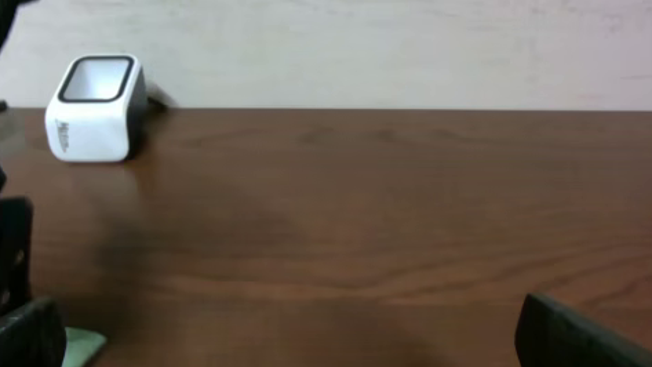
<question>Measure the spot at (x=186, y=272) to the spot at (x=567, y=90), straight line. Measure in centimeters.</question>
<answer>Approx. 55.1 centimeters.</answer>
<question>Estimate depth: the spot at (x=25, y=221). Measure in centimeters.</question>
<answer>Approx. 18.4 centimeters.</answer>
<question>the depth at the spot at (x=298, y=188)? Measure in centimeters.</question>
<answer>Approx. 44.7 centimeters.</answer>
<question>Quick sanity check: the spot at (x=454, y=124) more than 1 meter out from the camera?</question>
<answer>No.</answer>
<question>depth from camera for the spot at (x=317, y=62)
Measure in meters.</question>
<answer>Approx. 0.585 meters.</answer>
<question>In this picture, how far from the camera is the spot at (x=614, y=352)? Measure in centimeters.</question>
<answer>Approx. 7.2 centimeters.</answer>
